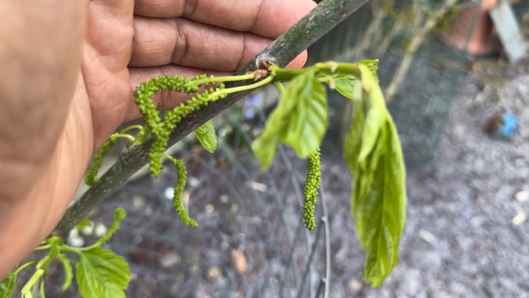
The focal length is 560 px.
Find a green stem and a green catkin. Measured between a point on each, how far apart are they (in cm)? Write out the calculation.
Green stem: pixel (223, 79), depth ≈ 23.7 cm
Green catkin: pixel (172, 114), depth ≈ 22.4 cm
Gap in the image plane ≈ 2.5 cm
Depth gap = 23.7 − 22.4 = 1.3 cm
Distance = √(gap in the image plane² + depth gap²) = √(2.5² + 1.3²) = 2.8 cm
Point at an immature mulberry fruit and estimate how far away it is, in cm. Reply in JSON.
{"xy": [312, 189], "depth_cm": 23.0}
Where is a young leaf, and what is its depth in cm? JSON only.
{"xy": [377, 183], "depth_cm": 20.9}
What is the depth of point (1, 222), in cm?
21.7
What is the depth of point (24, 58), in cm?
17.1
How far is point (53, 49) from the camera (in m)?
0.17
